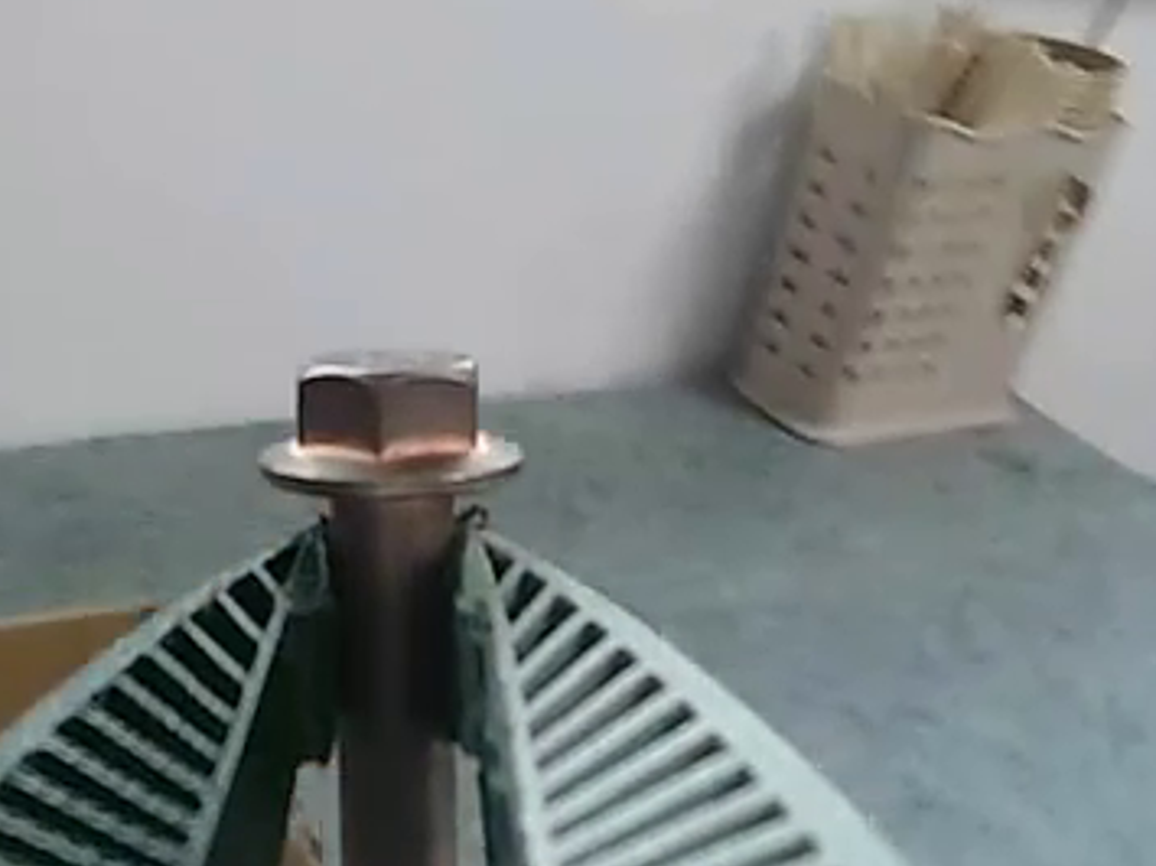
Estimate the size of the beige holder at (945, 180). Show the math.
Physical size ≈ 19.6 cm
Edge pixels: (873, 436), (990, 33)
Size in the image = √((990 − 873)² + (436 − 33)²) = 420 px
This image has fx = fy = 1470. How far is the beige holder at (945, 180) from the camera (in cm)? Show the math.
Distance from the camera = focal length × physical size ÷ size in the image = 1470 × 19.6 ÷ 420 = 68.6 cm
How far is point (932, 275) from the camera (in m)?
0.670
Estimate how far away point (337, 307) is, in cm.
60.2
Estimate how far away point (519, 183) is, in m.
0.622
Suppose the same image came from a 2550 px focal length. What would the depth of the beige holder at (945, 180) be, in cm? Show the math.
Distance from the camera = focal length × physical size ÷ size in the image = 2550 × 19.6 ÷ 420 = 119.0 cm
